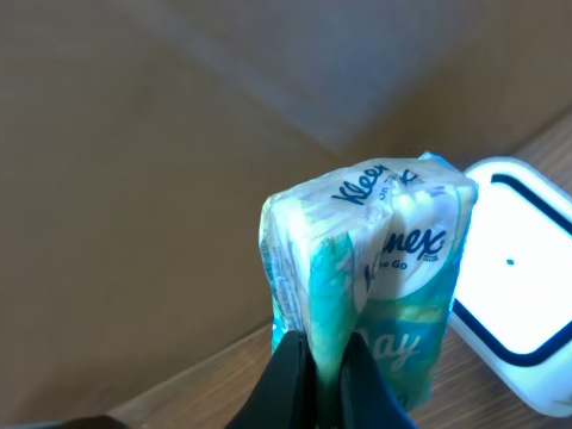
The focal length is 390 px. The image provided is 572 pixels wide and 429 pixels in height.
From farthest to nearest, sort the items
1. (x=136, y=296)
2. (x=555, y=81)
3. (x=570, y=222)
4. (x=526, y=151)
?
(x=136, y=296) → (x=526, y=151) → (x=555, y=81) → (x=570, y=222)

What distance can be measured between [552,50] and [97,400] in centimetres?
60.7

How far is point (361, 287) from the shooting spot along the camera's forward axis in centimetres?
7.9

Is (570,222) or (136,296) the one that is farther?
(136,296)

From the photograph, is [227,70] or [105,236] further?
[105,236]

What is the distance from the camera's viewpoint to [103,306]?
33.0 centimetres

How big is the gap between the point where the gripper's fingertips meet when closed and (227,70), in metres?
0.136

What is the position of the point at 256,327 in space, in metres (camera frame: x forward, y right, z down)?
(0.417, -0.030, 0.120)

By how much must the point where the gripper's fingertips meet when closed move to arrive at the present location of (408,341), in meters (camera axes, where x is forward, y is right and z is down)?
(0.003, 0.024, -0.001)

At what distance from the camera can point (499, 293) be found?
0.185 metres

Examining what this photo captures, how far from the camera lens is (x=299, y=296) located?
0.082m

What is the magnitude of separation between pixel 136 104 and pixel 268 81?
62mm

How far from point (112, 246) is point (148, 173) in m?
0.075

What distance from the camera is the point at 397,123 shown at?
9.12 inches

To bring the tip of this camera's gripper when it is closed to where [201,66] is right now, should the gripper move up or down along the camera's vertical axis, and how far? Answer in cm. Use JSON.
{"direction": "up", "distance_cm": 10.0}

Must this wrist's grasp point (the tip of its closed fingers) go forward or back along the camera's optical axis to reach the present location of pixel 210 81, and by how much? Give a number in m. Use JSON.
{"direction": "forward", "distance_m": 0.088}

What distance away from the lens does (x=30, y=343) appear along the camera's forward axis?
0.356 meters

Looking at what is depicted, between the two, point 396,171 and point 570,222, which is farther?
point 570,222

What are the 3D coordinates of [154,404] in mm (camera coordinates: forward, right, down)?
(523, -172, 250)

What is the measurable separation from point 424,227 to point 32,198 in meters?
0.215

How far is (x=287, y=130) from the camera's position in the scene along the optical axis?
217 millimetres

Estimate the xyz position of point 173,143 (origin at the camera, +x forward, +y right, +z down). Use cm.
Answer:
(20.8, -5.8, -3.7)

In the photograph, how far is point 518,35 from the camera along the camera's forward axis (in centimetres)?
20.0

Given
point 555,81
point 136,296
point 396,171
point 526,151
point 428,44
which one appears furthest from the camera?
point 136,296

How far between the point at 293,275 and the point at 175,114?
139mm

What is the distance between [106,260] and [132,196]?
2.81 inches

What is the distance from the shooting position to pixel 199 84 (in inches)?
7.21
